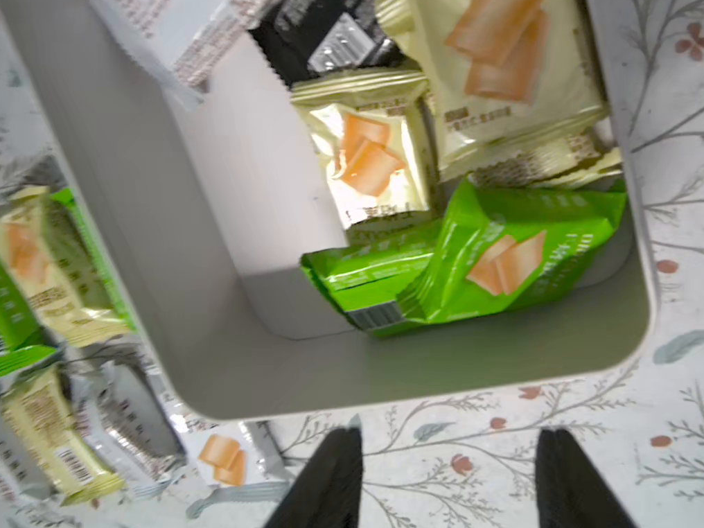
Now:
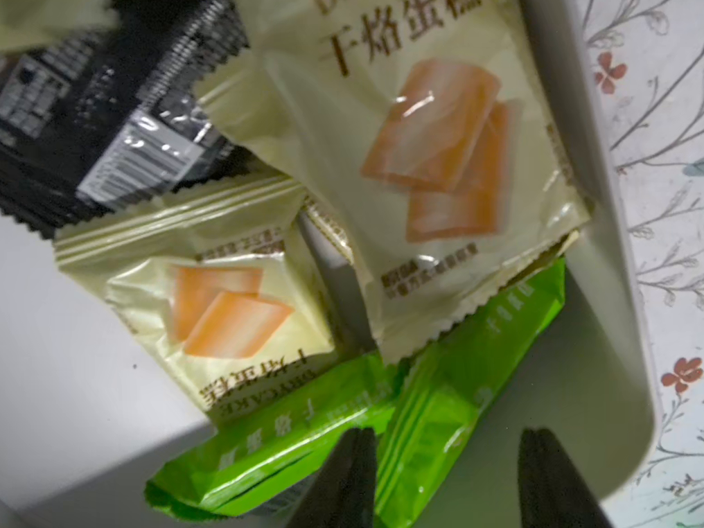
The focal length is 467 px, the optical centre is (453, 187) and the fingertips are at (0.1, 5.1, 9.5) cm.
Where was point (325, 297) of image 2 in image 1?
[430, 170]
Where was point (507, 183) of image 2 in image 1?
[539, 68]
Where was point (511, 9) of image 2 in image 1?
out of view
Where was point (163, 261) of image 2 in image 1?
[339, 107]
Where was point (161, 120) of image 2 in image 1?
[357, 24]
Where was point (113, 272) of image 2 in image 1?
[314, 108]
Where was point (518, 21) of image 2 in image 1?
out of view
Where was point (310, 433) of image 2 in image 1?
[398, 254]
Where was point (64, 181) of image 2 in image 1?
[303, 56]
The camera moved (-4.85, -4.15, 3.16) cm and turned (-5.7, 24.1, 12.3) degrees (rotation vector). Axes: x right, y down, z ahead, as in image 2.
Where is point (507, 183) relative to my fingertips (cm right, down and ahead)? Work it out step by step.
Match in image 1: (539, 68)
Lens distortion: small
With the camera's turn undone = (539, 68) rotated by (5.7, -24.1, -12.3) degrees = (306, 19)
Shift in x = 306 - 507 = -201 px
Pixels from centre = 306 - 453 = -147 px
Depth = (focal length × move right - pixels from centre × move ahead) / shift = (467 × (-4.85) - (-147) × 3.16) / (-201) = (-2264.95 - (-464.52)) / (-201) = -1800.43 / (-201) = 9.0 cm
Right of the camera = (x - centre x) × depth / focal length = (507 - 453) × 9.0 / 467 = 1.0 cm
Down from the camera = (y - centre y) × depth / focal length = (183 - 187) × 9.0 / 467 = -0.1 cm
From the fingertips = (right, down, depth) - fingertips = (1.0, -0.1, 9.0) - (0.1, 5.1, 9.5) = (0.9, -5.2, -0.5) cm
Would closing now pinch that exact spot? no
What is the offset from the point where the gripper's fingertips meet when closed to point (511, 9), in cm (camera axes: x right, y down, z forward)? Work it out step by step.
Match in image 1: out of view, so can't triangulate
Depth ≈ 8.6 cm
Right of the camera ≈ 1.1 cm
Down from the camera ≈ -3.1 cm
From the fingertips = (right, down, depth) - fingertips = (1.1, -3.1, 8.6) - (0.1, 5.1, 9.5) = (1.0, -8.2, -0.9) cm
Would closing now pinch that exact spot? no
